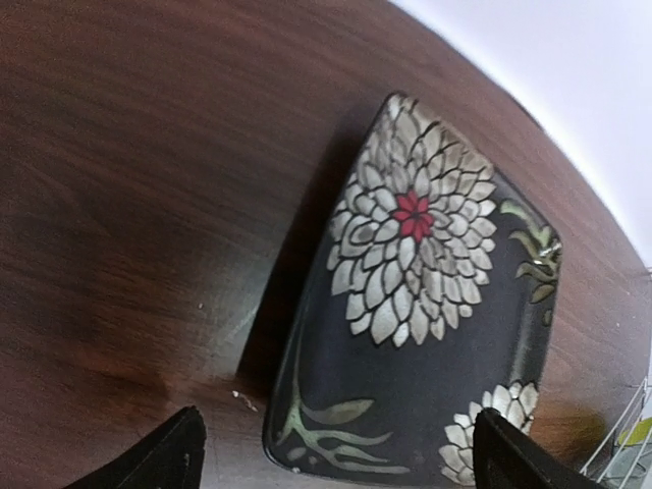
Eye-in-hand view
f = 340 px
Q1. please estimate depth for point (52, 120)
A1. Looks like 10.9 cm.

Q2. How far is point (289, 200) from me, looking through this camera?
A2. It's about 16.0 cm away.

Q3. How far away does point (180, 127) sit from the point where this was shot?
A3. Roughly 13.9 cm from the viewpoint.

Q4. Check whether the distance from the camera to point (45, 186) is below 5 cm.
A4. Nope.

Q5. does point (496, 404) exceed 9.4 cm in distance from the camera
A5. Yep.

